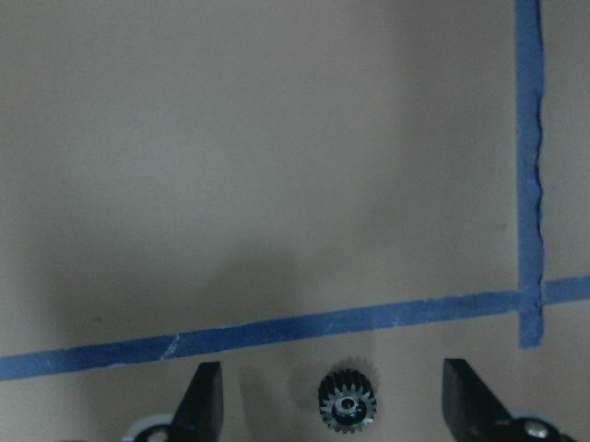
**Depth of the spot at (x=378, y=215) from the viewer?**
0.16 m.

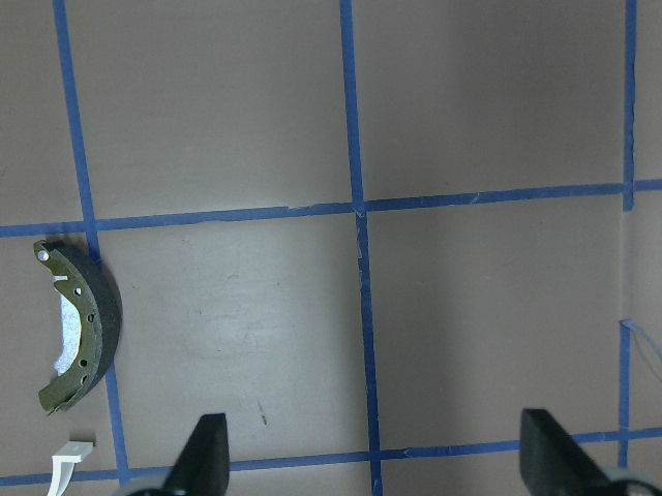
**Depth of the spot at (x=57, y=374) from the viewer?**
0.44 m.

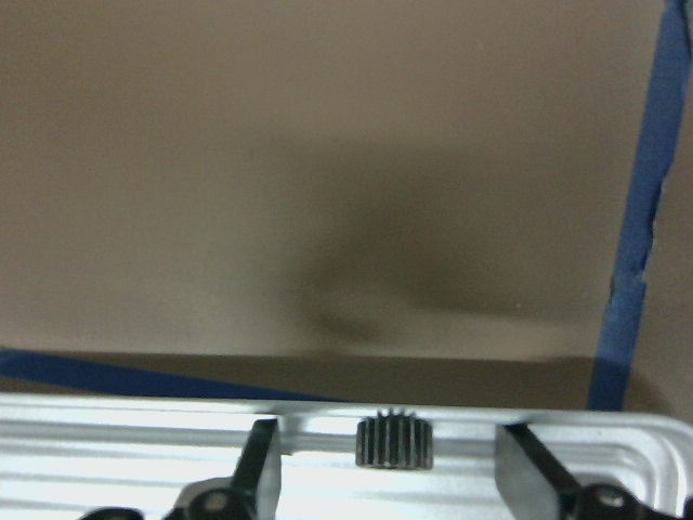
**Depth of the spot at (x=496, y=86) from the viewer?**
0.14 m.

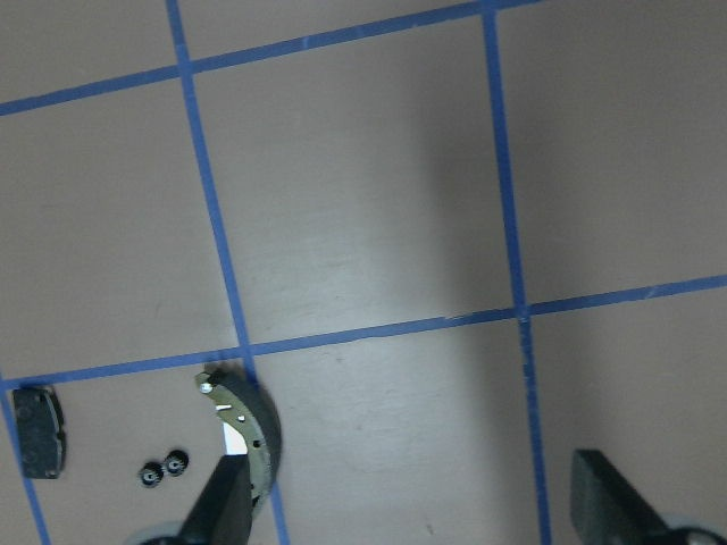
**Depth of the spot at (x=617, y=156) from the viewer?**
0.41 m.

